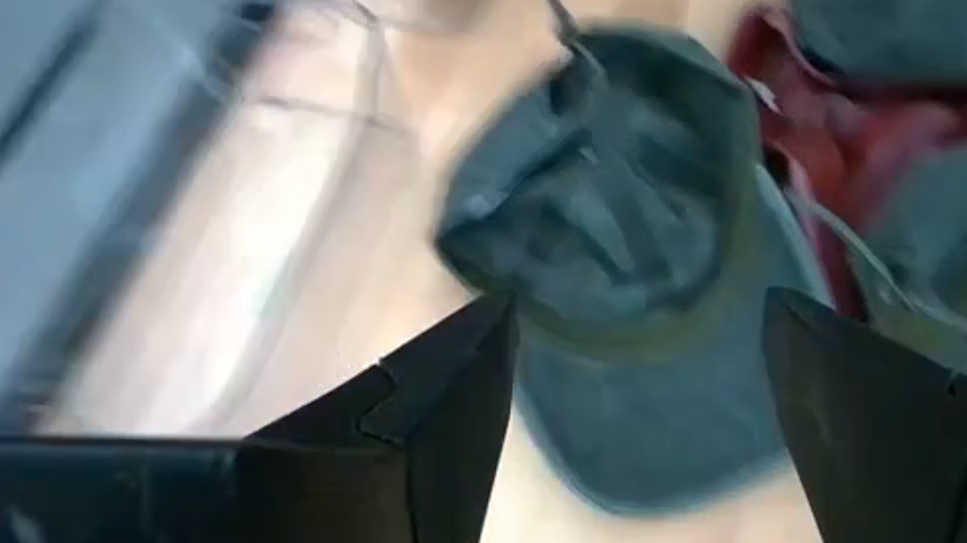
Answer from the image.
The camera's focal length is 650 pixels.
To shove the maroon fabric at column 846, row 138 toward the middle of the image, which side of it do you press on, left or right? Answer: Right.
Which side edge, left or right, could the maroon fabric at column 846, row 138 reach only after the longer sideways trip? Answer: Left.
